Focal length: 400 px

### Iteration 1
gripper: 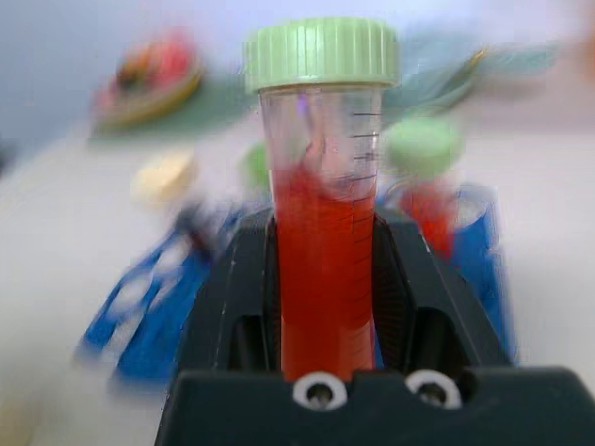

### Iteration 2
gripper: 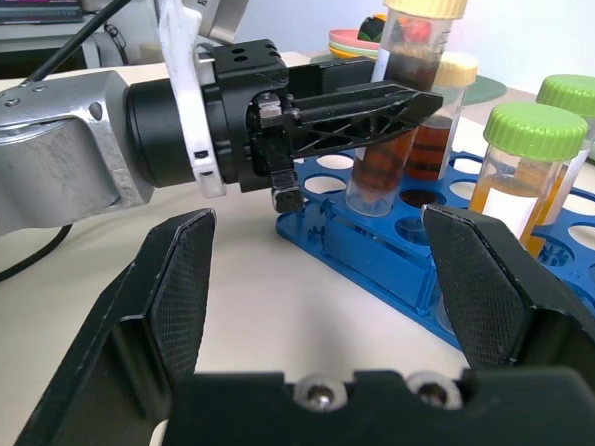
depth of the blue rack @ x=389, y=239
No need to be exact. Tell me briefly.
The depth of the blue rack @ x=389, y=239 is 199 mm.

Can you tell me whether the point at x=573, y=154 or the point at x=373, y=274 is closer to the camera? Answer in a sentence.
Between the point at x=373, y=274 and the point at x=573, y=154, the nearer to the camera turns out to be the point at x=573, y=154.

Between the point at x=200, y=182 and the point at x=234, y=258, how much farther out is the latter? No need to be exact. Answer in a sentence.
The camera's distance to the point at x=234, y=258 is greater than its distance to the point at x=200, y=182 by 85 mm.

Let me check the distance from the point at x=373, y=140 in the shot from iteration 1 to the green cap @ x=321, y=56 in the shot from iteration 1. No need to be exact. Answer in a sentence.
Taking depth into account, the point at x=373, y=140 in the shot from iteration 1 and the green cap @ x=321, y=56 in the shot from iteration 1 are 21 mm apart.

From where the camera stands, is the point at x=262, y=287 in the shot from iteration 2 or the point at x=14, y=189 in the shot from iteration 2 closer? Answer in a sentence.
Comparing the point at x=262, y=287 in the shot from iteration 2 and the point at x=14, y=189 in the shot from iteration 2, the smaller distance from the camera belongs to the point at x=14, y=189 in the shot from iteration 2.

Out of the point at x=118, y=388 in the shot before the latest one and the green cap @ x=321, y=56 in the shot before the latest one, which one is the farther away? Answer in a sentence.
Of the pair the point at x=118, y=388 in the shot before the latest one and the green cap @ x=321, y=56 in the shot before the latest one, the one farther out is the point at x=118, y=388 in the shot before the latest one.

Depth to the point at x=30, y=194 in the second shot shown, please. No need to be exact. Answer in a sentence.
The z-distance from the camera to the point at x=30, y=194 in the second shot shown is 147 mm.

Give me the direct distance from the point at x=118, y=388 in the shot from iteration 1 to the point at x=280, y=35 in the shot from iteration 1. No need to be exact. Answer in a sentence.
Measured in 3D, the distance from the point at x=118, y=388 in the shot from iteration 1 to the point at x=280, y=35 in the shot from iteration 1 is 263 mm.

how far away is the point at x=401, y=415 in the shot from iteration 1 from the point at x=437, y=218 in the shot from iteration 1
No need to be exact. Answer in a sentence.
The estimated distance from the point at x=401, y=415 in the shot from iteration 1 to the point at x=437, y=218 in the shot from iteration 1 is 161 mm.

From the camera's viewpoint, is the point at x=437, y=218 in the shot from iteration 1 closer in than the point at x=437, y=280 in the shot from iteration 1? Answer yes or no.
No.

